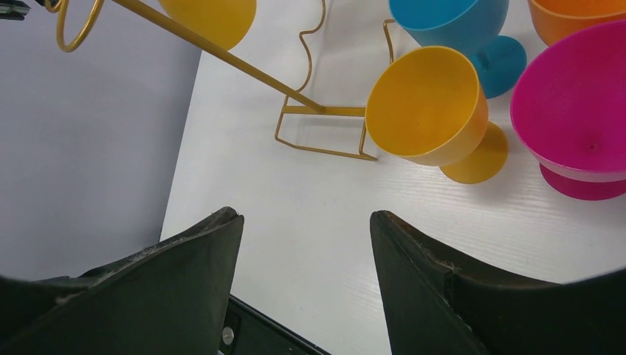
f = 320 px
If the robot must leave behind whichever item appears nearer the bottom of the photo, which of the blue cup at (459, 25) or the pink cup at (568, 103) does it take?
the blue cup

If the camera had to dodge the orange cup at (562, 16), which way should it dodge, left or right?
left

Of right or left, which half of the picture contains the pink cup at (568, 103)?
right

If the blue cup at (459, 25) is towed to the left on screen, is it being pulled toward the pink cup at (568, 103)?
no

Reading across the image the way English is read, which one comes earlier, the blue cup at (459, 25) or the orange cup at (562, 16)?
the blue cup

